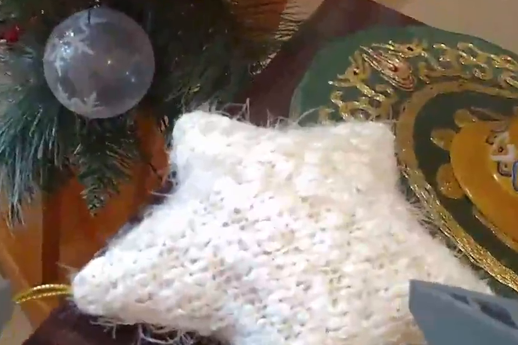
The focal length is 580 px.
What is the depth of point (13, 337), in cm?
87.2
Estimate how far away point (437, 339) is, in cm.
9.7
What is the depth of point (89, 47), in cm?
39.0
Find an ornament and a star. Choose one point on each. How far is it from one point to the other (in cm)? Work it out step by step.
Ornament: at (97, 61), depth ≈ 39.4 cm
Star: at (284, 247), depth ≈ 15.7 cm
Difference in the image plane ≈ 12.5 cm
Depth difference = 39.4 - 15.7 = 23.7 cm
Total distance = √(difference in the image plane² + depth difference²) = √(12.5² + 23.7²) = 26.8 cm
